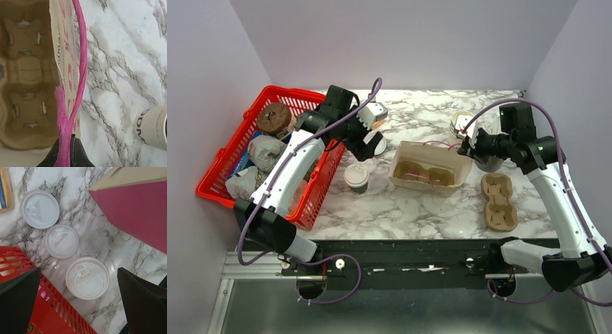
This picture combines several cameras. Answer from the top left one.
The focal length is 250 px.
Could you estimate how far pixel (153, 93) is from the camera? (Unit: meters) I'd say 0.476 m.
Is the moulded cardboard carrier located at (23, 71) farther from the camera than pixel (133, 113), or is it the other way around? That would be pixel (133, 113).
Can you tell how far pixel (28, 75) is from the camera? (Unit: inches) Somewhere near 13.6 in.
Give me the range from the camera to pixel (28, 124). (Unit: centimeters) Approximately 34.9 cm.
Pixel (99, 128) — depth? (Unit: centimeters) 43.4 cm, roughly.
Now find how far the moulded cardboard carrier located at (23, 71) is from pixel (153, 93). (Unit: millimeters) 252 mm
